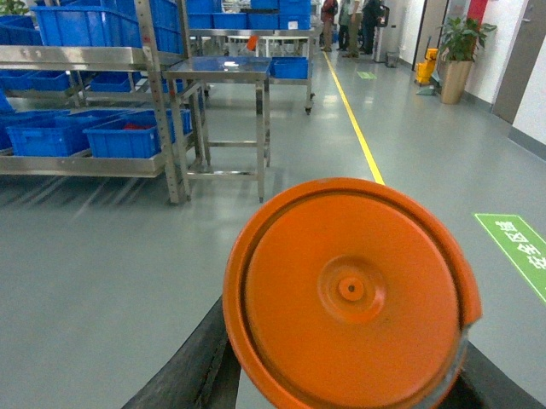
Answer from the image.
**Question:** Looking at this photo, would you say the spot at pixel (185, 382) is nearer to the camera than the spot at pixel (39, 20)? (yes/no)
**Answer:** yes

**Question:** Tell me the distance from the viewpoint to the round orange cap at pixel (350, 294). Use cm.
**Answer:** ~6.7 centimetres

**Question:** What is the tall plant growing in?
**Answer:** Pot

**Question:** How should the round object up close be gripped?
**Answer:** Around its rim, from opposite sides

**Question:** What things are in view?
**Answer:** Round orange object, gripper, metal shelves, blue bins, metal table, potted plant, people

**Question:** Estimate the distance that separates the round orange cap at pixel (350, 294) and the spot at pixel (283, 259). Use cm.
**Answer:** ~1.5 centimetres

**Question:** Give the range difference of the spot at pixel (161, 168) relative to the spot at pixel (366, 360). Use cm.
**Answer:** ~186.4 centimetres

